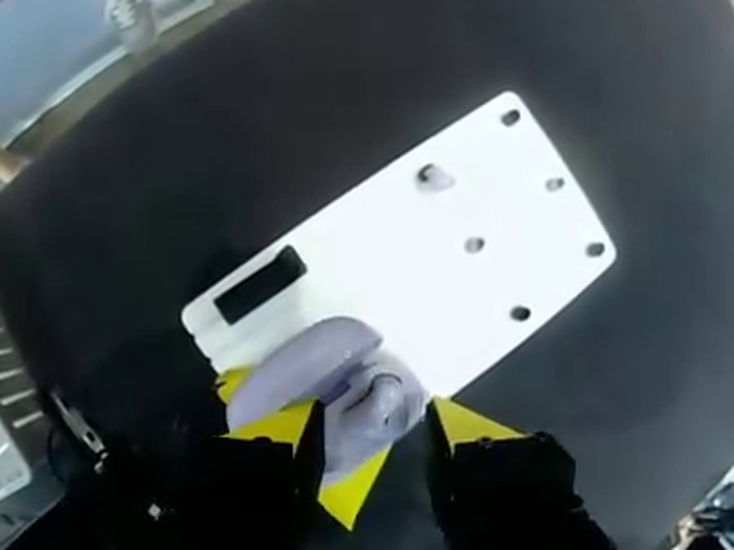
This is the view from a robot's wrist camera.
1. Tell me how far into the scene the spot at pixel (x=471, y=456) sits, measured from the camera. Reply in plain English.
The distance between the lens and the spot at pixel (x=471, y=456) is 8.6cm.
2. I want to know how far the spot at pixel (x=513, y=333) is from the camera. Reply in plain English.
The spot at pixel (x=513, y=333) appears at a camera distance of 28.2cm.
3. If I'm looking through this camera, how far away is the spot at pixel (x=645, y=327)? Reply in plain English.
From where the picture was taken, the spot at pixel (x=645, y=327) is about 29.0cm away.
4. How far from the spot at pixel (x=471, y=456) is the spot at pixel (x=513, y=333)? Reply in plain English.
The estimated distance from the spot at pixel (x=471, y=456) to the spot at pixel (x=513, y=333) is 21.2cm.
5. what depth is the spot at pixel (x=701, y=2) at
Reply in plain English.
The distance between the lens and the spot at pixel (x=701, y=2) is 28.9cm.
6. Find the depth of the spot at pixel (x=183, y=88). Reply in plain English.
The estimated depth of the spot at pixel (x=183, y=88) from the camera is 27.7cm.
